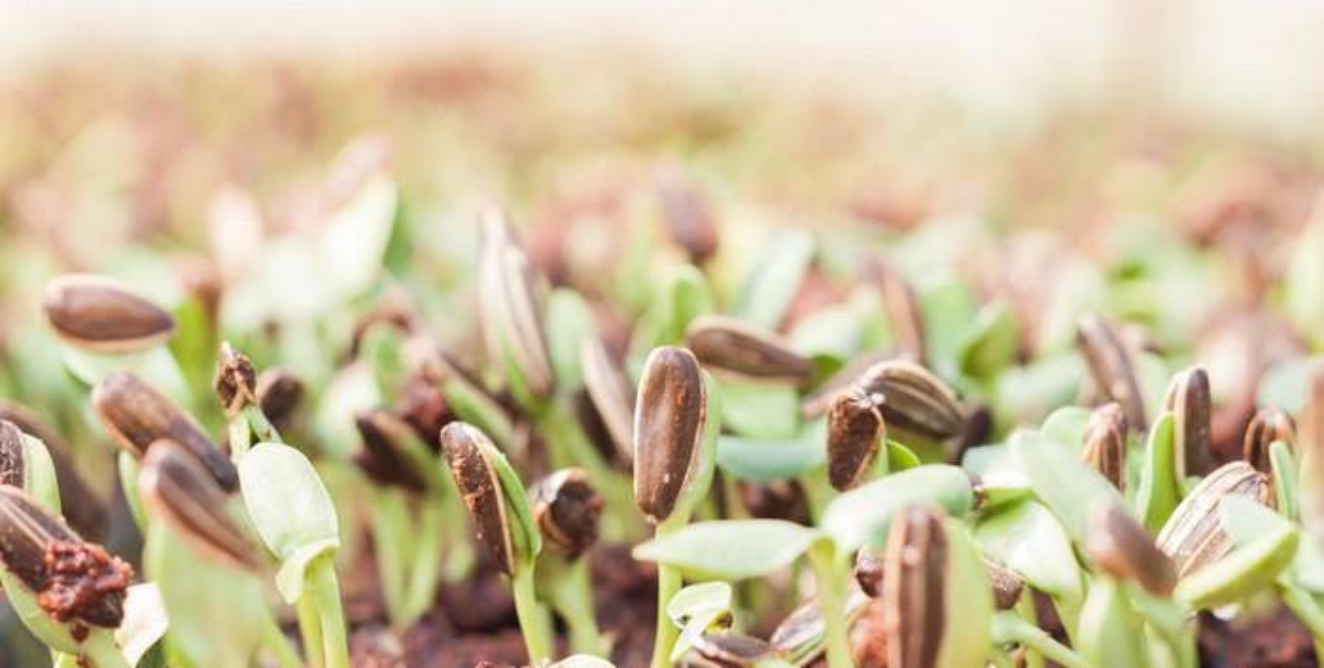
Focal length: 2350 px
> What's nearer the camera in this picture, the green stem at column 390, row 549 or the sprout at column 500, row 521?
The sprout.
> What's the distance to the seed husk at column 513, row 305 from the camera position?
7.6 inches.
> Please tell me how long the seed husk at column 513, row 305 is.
0.6 inches.
